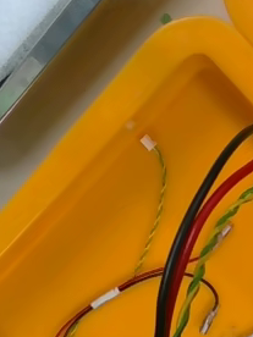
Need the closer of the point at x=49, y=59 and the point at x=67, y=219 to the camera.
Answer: the point at x=49, y=59
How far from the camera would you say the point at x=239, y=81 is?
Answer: 204 millimeters
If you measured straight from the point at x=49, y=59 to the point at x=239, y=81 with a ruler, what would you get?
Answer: 100 millimeters
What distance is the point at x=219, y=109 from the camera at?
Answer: 272 millimeters
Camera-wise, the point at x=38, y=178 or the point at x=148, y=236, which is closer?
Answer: the point at x=38, y=178
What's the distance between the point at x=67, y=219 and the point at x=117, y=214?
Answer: 33 millimeters
